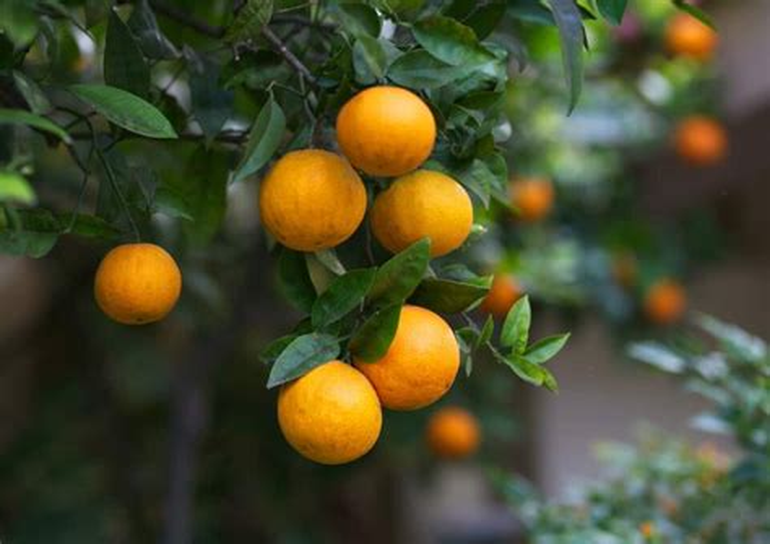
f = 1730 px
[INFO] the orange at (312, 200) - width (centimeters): 7.0
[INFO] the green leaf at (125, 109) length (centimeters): 7.8
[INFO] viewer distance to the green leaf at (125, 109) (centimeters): 117.2
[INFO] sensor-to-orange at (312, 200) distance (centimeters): 114.8
